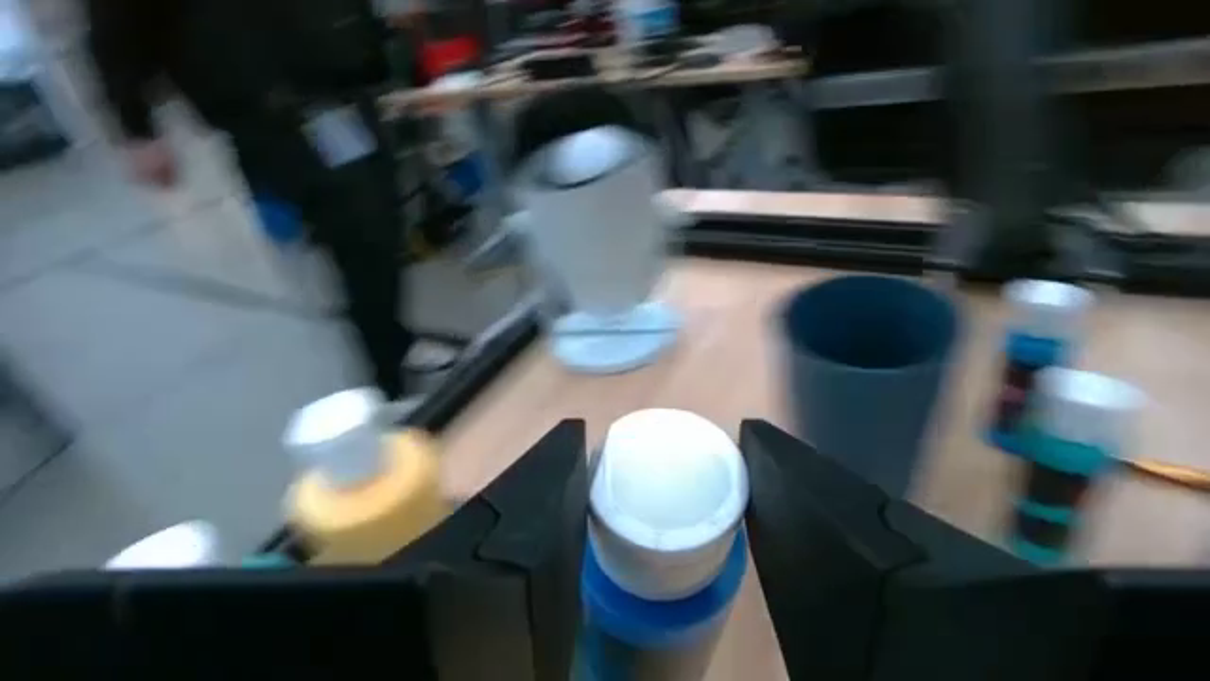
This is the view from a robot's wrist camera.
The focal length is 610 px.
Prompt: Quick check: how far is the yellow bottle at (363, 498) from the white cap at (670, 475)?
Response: About 14.5 centimetres.

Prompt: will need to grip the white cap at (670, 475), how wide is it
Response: My estimate is 2.3 centimetres.

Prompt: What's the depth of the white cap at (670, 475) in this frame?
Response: Approximately 9.8 centimetres.

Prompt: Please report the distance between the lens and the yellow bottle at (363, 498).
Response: Estimated at 20.5 centimetres.

